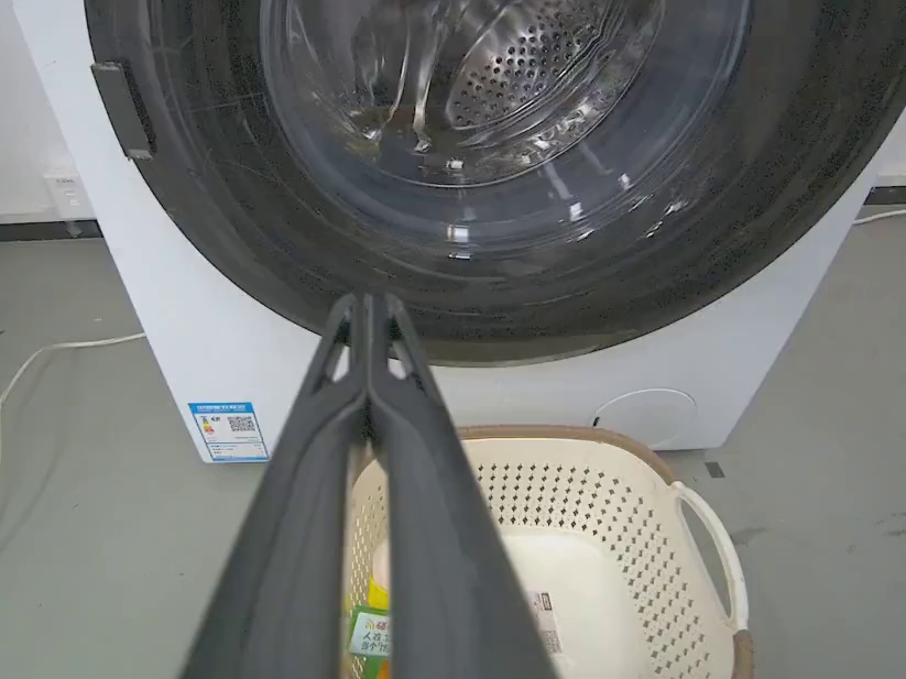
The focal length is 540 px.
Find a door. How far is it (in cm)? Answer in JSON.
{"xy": [828, 115], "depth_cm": 31.9}
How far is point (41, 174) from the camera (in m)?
1.02
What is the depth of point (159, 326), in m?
0.50
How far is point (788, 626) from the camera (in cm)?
49.6
